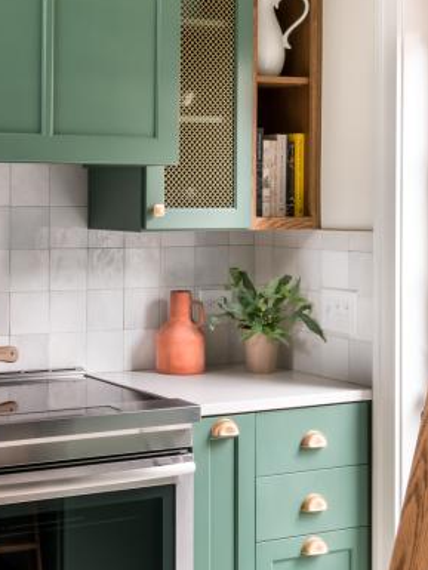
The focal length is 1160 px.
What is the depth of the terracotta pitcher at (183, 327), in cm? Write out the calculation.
Endpoints: (180, 289), (180, 376)
Actual span ~ 26.5 cm
Span in the image = 376 - 289 = 87 px
Depth = focal length * actual span / span in the image = 1160 * 26.5 / 87 = 353.3 cm
